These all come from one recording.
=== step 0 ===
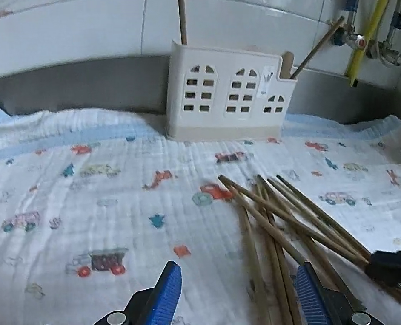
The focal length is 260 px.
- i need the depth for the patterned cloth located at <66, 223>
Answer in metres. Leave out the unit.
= 0.232
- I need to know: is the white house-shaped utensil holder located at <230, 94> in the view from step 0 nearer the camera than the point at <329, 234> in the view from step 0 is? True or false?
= false
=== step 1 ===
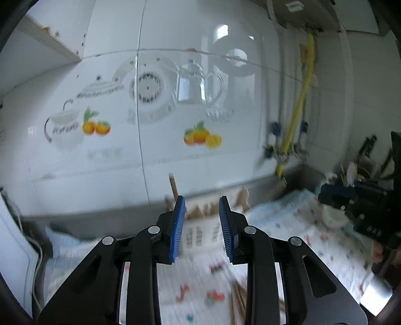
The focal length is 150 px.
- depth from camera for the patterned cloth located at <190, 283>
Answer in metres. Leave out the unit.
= 0.264
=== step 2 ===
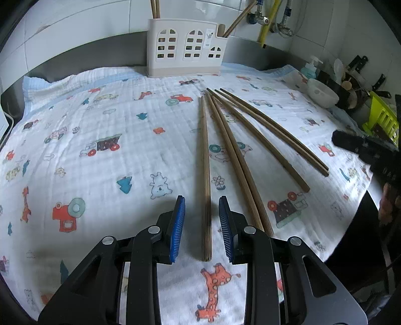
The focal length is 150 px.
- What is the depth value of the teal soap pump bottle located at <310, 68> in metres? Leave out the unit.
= 0.393
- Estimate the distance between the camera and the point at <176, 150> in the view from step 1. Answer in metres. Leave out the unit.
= 0.349
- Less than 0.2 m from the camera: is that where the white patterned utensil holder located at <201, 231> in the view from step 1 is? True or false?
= false
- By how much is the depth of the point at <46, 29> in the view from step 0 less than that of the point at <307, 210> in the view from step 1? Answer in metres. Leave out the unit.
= 0.128
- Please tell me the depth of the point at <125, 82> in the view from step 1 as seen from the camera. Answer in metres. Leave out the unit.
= 0.250
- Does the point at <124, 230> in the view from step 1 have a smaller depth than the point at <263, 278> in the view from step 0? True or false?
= false
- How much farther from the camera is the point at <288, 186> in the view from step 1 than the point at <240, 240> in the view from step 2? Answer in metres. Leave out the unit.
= 0.502
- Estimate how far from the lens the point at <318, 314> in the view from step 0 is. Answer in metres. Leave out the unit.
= 0.073
